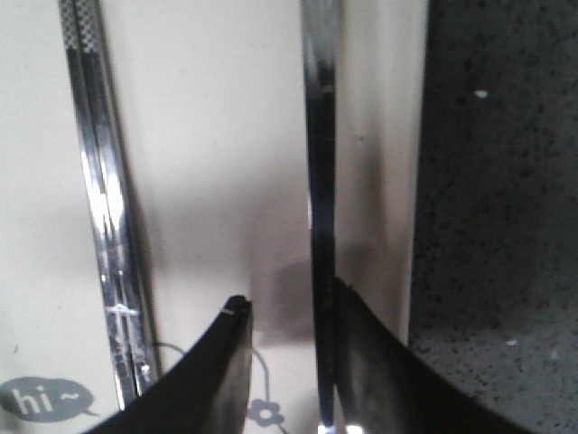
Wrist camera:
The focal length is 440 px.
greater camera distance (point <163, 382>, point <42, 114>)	point <42, 114>
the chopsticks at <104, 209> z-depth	12.3cm
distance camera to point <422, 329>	13.4cm
